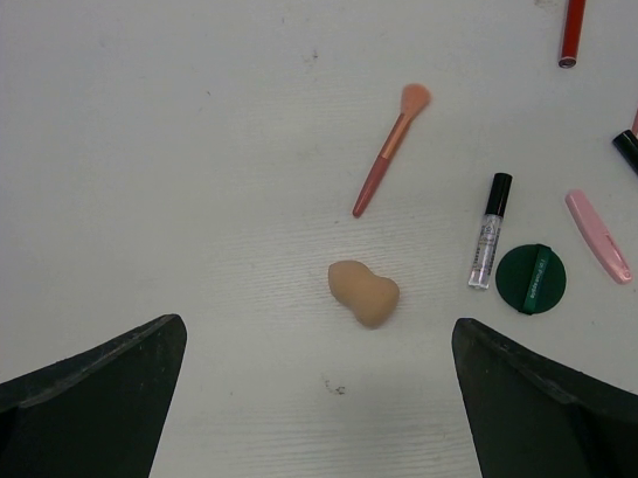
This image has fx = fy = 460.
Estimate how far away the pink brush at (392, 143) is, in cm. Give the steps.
True size ≈ 11.8 cm
Edges: (356, 216), (421, 86)
Apparent size = √((421 - 356)² + (216 - 86)²) = 145 px
Depth = focal length · true size / apparent size = 460 · 11.8 / 145 = 37.4 cm
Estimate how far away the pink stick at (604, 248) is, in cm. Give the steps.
True size ≈ 7.9 cm
Edges: (570, 191), (625, 283)
Apparent size = √((625 - 570)² + (283 - 191)²) = 107 px
Depth = focal length · true size / apparent size = 460 · 7.9 / 107 = 34.0 cm
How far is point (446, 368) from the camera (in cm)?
34.1
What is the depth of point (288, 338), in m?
0.354
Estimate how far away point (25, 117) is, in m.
0.399
